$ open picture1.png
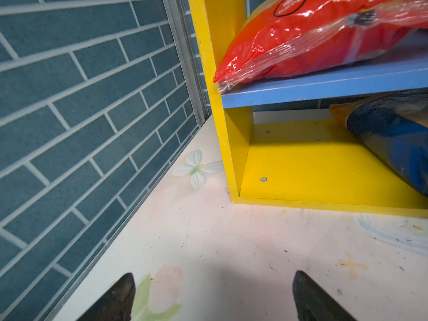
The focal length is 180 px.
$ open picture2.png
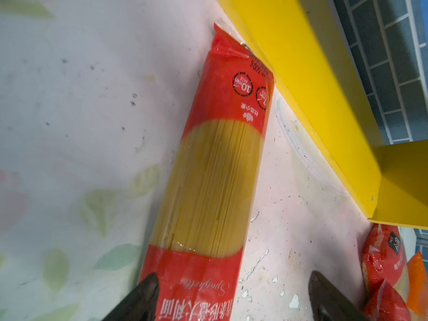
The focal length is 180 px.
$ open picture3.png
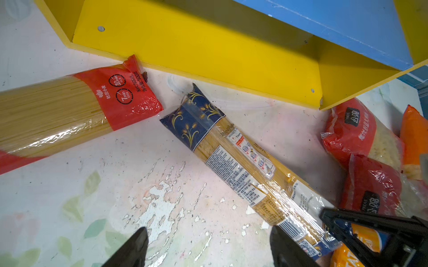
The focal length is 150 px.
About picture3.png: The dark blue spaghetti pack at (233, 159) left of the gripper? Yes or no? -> no
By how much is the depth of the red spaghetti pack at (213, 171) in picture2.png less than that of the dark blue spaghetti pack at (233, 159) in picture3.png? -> 6 cm
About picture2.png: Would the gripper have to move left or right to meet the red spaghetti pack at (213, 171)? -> left
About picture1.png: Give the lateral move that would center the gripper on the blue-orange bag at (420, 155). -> 21 cm to the right
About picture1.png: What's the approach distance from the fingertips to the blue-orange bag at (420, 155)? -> approximately 11 cm
